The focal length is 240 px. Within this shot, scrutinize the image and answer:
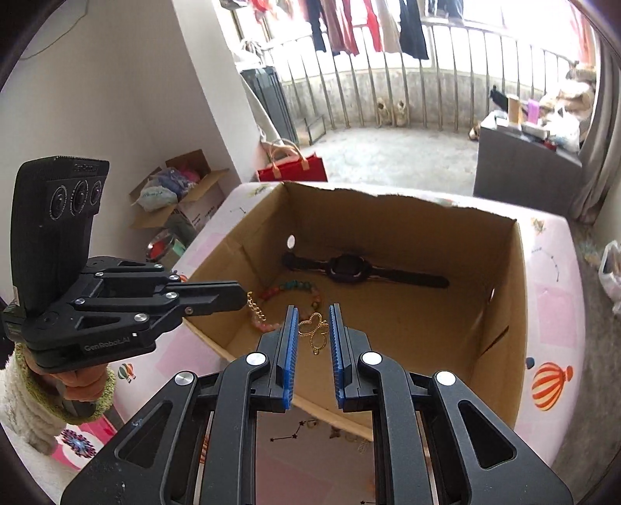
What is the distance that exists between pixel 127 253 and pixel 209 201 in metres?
0.58

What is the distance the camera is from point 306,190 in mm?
290

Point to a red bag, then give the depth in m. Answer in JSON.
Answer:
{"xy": [293, 171], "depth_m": 1.129}

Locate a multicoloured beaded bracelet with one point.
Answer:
[294, 287]

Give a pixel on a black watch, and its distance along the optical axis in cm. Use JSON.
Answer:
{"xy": [347, 267], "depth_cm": 30.0}

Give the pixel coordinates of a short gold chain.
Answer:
[255, 310]

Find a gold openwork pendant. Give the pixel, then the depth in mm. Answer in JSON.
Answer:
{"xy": [314, 330], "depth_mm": 262}

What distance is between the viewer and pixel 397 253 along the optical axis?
0.29 metres

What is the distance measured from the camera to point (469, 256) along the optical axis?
0.757ft

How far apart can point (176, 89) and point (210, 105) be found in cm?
21.3

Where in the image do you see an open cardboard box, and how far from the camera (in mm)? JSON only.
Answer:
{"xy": [500, 310], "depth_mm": 161}

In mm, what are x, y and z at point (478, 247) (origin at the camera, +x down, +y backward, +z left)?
(-9, -216, -177)

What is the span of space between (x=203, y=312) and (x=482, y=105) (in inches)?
89.08

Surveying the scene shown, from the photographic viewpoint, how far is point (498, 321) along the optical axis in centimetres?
15.8

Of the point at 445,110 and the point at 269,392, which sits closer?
the point at 269,392

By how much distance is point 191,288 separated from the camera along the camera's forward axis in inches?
4.88

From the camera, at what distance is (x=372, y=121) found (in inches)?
73.10

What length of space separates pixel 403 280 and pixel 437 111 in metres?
2.03

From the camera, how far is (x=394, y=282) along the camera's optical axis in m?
0.28

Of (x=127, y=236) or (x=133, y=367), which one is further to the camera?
(x=127, y=236)

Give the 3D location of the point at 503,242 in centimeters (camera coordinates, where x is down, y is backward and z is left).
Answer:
(-1.3, -19.3, -19.6)

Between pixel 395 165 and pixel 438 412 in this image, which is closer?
pixel 438 412

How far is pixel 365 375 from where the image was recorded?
72mm
